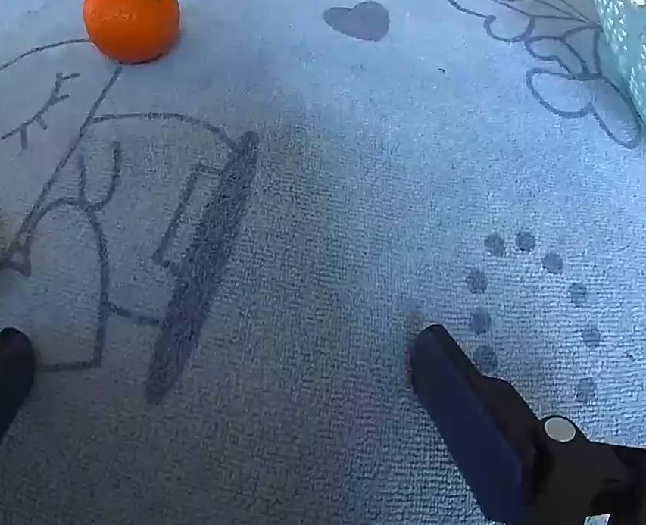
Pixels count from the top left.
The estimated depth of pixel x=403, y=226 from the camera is 138 millimeters.
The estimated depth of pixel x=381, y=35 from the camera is 186 millimeters.
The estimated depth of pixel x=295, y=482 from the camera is 99 millimeters.
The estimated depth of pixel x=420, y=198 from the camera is 144 millimeters.
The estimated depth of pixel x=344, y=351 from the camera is 117 millimeters.
